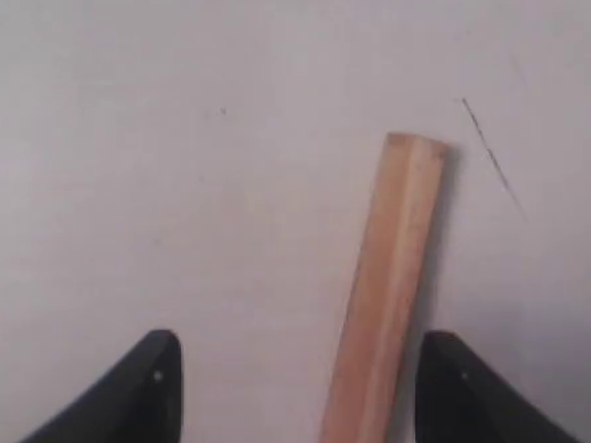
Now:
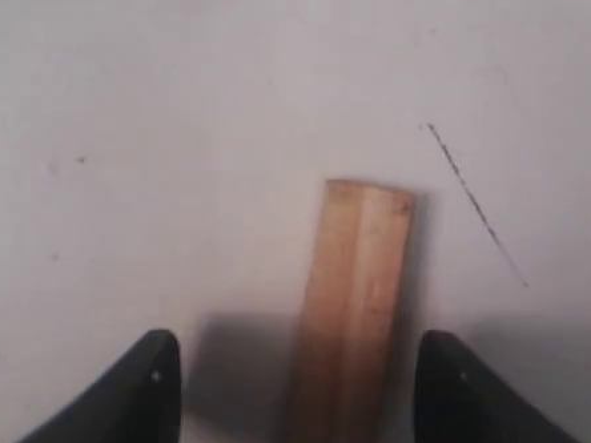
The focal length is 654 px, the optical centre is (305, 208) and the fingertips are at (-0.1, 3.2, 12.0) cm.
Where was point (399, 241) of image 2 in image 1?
[435, 173]
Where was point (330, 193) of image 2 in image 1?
[389, 141]
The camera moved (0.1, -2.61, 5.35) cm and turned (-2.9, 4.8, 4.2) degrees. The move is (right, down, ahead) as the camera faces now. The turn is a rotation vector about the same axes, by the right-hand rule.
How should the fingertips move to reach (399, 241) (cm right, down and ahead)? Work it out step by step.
Same point in image 1: (435, 173)
Lens distortion: small
Corrected for the turn = (435, 173) rotated by (2.9, -4.8, -4.2) degrees = (375, 133)
Shift in y = 133 - 241 = -108 px
Pixels from centre = 133 - 208 = -75 px
Depth = (focal length * move down - pixels from centre * move ahead) / shift = (654 * (-2.61) - (-75) * 5.35) / (-108) = (-1706.94 - (-401.25)) / (-108) = -1305.69 / (-108) = 12.1 cm
Right of the camera = (x - centre x) * depth / focal length = (399 - 305) * 12.1 / 654 = 1.7 cm
Down from the camera = (y - centre y) * depth / focal length = (241 - 208) * 12.1 / 654 = 0.6 cm
Offset = (right, down, depth) - fingertips = (1.7, 0.6, 12.1) - (-0.1, 3.2, 12.0) = (1.8, -2.6, 0.1) cm
Would closing now pinch that exact spot? no
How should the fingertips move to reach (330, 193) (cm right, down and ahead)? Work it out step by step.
Same point in image 1: (389, 141)
Lens distortion: small
Corrected for the turn = (389, 141) rotated by (2.9, -4.8, -4.2) degrees = (328, 104)
Shift in y = 104 - 193 = -89 px
Pixels from centre = 104 - 208 = -104 px
Depth = (focal length * move down - pixels from centre * move ahead) / shift = (654 * (-2.61) - (-104) * 5.35) / (-89) = (-1706.94 - (-556.4)) / (-89) = -1150.54 / (-89) = 12.9 cm
Right of the camera = (x - centre x) * depth / focal length = (330 - 305) * 12.9 / 654 = 0.5 cm
Down from the camera = (y - centre y) * depth / focal length = (193 - 208) * 12.9 / 654 = -0.3 cm
Offset = (right, down, depth) - fingertips = (0.5, -0.3, 12.9) - (-0.1, 3.2, 12.0) = (0.6, -3.5, 0.9) cm
Would closing now pinch that exact spot? no
